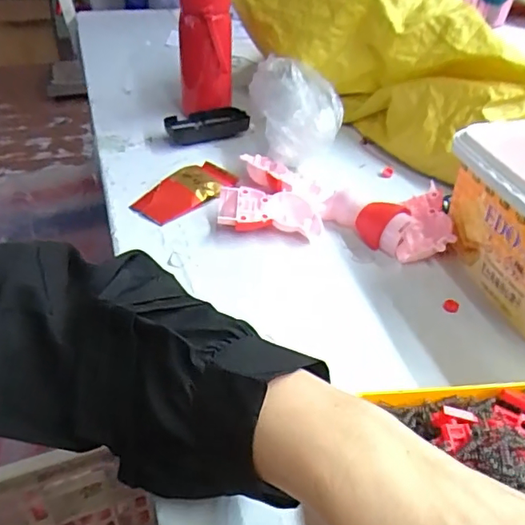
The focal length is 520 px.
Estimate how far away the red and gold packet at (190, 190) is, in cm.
57.4
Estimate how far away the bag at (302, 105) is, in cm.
65.5
